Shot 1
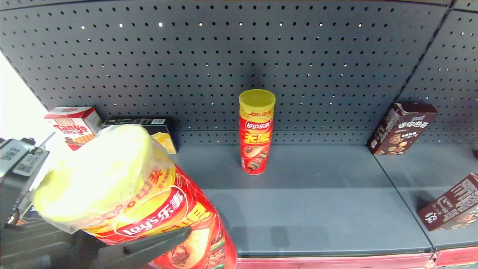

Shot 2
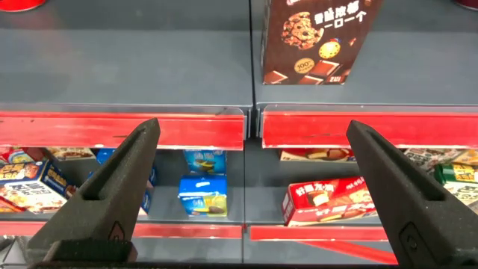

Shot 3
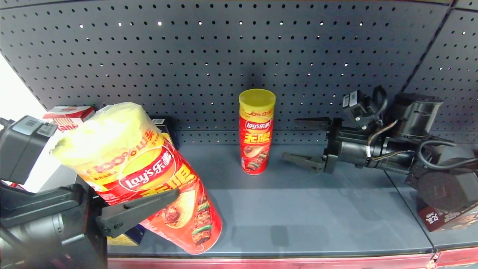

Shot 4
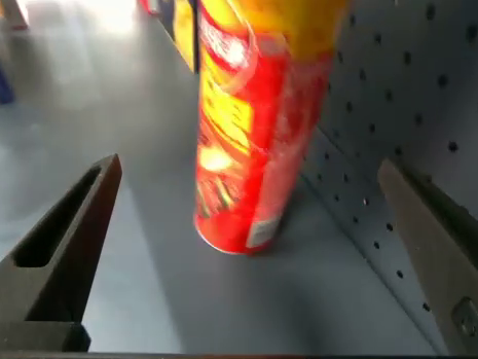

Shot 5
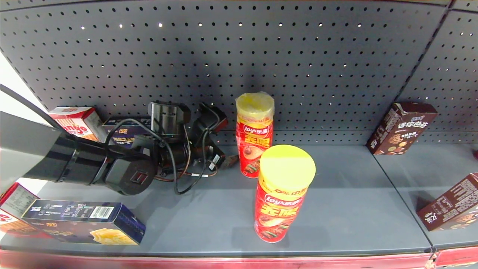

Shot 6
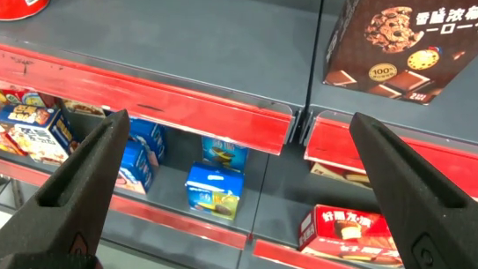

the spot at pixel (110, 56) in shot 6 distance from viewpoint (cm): 25
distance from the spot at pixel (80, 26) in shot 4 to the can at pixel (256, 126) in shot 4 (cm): 43
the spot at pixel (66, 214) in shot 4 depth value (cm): 9
